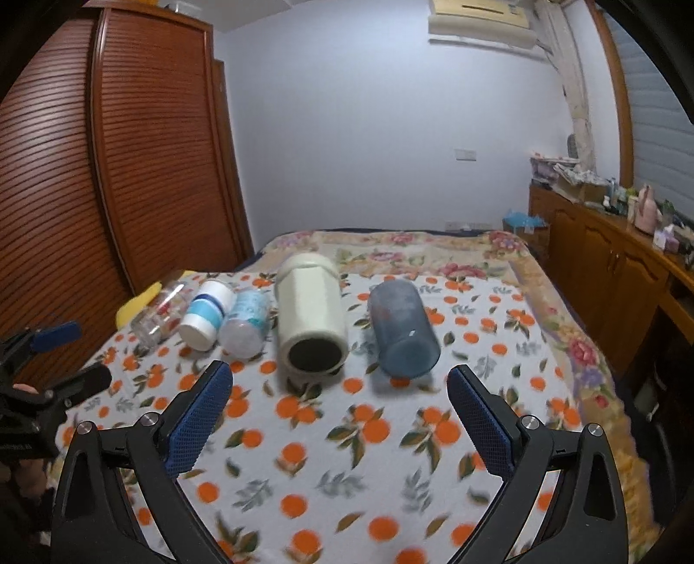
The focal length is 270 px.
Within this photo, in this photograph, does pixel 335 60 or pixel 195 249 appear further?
pixel 335 60

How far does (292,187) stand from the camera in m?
2.21

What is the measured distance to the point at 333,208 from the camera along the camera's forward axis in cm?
223.6

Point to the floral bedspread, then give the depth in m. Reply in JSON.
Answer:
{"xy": [412, 256], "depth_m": 1.156}

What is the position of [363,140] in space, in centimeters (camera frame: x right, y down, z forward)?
(18.8, -117.0, 188.6)

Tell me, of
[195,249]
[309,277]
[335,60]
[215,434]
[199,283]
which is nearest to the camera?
[215,434]

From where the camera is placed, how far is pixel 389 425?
0.702 ft

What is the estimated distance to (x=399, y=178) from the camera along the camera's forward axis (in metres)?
1.99

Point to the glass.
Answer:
[158, 314]

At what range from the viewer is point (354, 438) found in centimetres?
20.6

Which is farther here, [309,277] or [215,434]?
[309,277]

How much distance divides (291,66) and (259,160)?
3.028 ft

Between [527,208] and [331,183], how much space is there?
1724 millimetres

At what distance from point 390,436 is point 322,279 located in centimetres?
18.4

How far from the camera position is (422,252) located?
1184 millimetres

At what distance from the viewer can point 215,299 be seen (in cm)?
33.4

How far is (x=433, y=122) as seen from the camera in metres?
1.69

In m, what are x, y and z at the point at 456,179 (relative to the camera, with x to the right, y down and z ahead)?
(0.939, -0.871, 1.874)

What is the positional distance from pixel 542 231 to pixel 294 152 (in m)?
2.04
